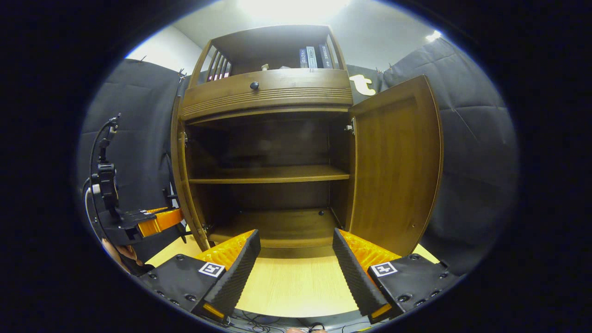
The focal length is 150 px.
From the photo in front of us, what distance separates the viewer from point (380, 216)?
274 millimetres

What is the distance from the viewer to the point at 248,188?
813mm

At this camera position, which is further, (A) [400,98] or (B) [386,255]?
(A) [400,98]

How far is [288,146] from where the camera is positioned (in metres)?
0.765

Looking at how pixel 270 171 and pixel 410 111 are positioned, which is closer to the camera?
pixel 410 111

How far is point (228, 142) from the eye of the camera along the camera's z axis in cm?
74.9

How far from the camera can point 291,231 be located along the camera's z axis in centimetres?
58.5

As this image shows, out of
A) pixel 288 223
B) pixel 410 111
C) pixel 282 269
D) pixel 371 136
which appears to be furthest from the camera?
pixel 288 223

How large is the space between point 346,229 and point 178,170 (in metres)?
0.616

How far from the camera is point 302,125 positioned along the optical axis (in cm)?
74.6

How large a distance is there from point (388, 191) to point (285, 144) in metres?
0.602

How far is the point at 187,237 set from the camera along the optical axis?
0.559 metres

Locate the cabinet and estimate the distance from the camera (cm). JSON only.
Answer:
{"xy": [266, 92], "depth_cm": 37.2}

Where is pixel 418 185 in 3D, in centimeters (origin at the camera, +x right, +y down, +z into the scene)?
(18.6, 2.7, 16.8)

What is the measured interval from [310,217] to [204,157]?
0.599m

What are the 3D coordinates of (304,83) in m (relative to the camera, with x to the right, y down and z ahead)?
(0.022, -0.295, 0.371)

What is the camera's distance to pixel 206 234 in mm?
468

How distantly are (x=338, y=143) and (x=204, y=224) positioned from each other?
2.170 ft
